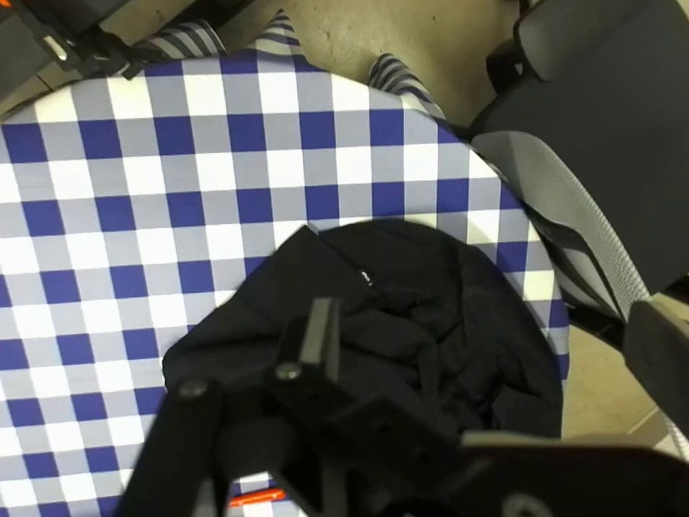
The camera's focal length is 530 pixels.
Prompt: Is pixel x=462, y=350 nearer than 100 centimetres to the camera or not?
Response: Yes.

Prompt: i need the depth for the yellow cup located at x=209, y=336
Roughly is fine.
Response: Can't see any yellow cup.

